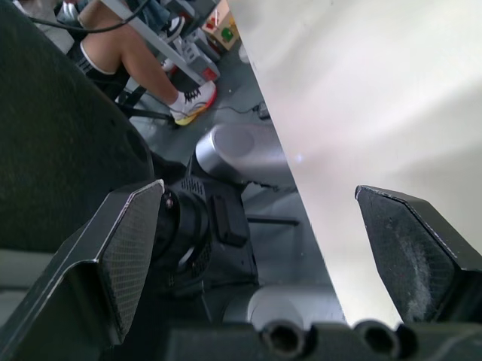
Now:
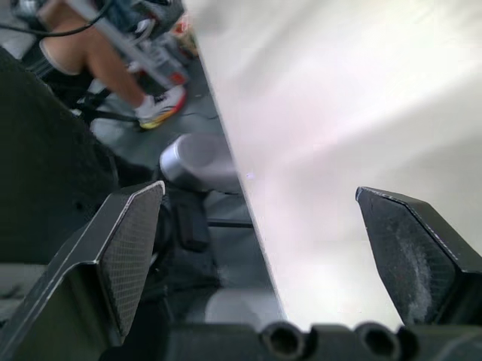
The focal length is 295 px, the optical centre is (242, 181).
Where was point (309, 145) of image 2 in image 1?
[373, 120]
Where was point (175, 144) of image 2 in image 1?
[211, 135]
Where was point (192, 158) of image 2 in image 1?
[228, 148]
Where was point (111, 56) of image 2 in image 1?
[145, 54]
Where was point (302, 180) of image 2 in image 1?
[365, 161]
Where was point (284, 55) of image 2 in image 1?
[337, 21]
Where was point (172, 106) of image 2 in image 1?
[204, 102]
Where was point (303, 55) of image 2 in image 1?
[360, 18]
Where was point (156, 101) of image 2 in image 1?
[189, 98]
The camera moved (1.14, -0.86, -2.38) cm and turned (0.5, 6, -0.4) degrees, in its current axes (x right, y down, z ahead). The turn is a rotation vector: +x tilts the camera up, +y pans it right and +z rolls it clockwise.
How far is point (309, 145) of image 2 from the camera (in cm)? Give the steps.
Match in image 1: (373, 120)
Lens distortion: small
Corrected for the turn = (373, 120) rotated by (-0.5, -6, 0.4) degrees = (338, 126)
Disparity in x = 338 - 309 = 29 px
Pixels from centre = 338 - 242 = 96 px
Depth = (focal length * move right - pixels from centre * move ahead) / disparity = (295 * 1.14 - 96 * (-2.38)) / 29 = (336.3 - (-228.48)) / 29 = 564.78 / 29 = 19.5 cm
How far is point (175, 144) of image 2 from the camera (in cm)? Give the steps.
Match in image 1: (211, 135)
Lens distortion: small
Corrected for the turn = (211, 135) rotated by (-0.5, -6, 0.4) degrees = (180, 137)
Disparity in y = 137 - 144 = -7 px, too small to triangulate
Depth: about 40.4 cm
